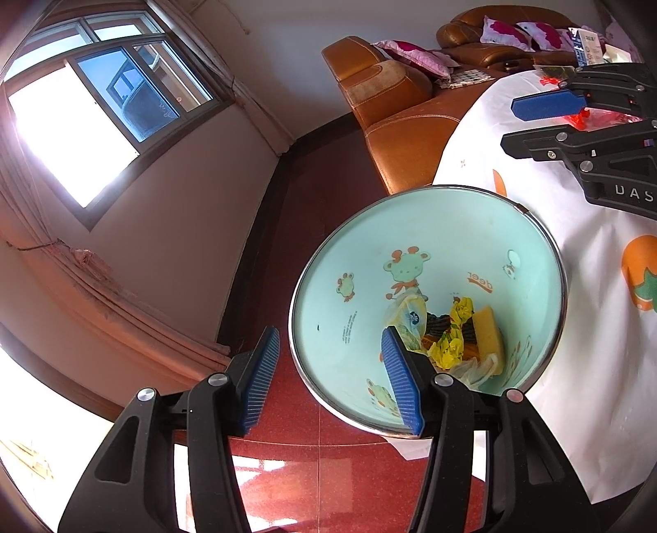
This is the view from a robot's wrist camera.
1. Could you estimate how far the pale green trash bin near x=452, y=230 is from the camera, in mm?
~246 mm.
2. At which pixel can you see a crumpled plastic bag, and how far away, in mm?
x=407, y=316, 302 mm
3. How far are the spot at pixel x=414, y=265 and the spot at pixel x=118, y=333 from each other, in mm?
~838 mm.
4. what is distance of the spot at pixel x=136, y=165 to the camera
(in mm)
~872 mm.
